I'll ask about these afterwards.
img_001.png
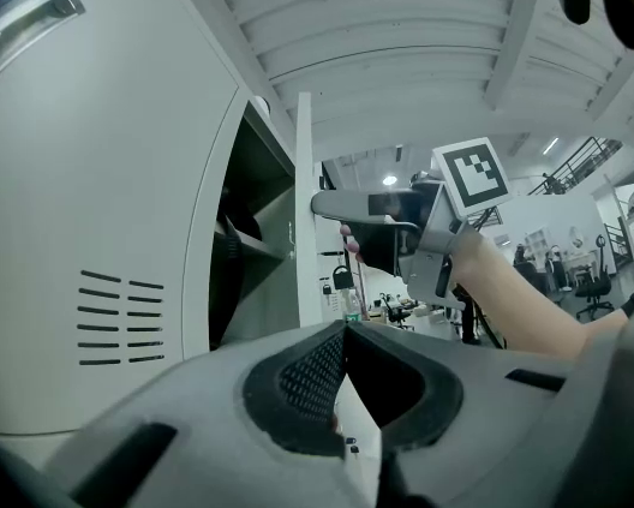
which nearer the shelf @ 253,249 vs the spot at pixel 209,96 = the spot at pixel 209,96
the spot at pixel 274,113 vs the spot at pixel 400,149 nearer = the spot at pixel 274,113
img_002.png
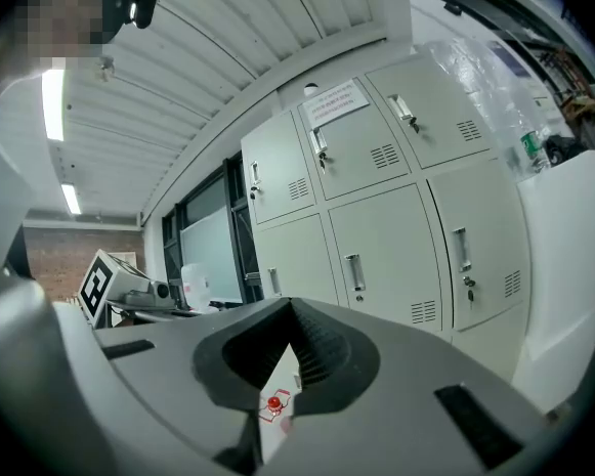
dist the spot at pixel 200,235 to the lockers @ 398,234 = 261.4 centimetres
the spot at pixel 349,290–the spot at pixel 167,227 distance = 412.4 centimetres
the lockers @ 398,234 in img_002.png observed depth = 37.6 centimetres
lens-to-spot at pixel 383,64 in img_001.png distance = 81.6 centimetres
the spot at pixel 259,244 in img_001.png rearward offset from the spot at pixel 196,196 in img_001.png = 20.3 centimetres
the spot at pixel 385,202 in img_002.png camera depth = 38.8 centimetres
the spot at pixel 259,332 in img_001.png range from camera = 44.9 centimetres
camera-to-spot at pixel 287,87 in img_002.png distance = 103.8 centimetres
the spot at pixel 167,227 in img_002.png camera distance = 299.0 centimetres
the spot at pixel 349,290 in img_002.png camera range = 44.3 centimetres
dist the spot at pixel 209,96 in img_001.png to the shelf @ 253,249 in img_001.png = 26.2 centimetres
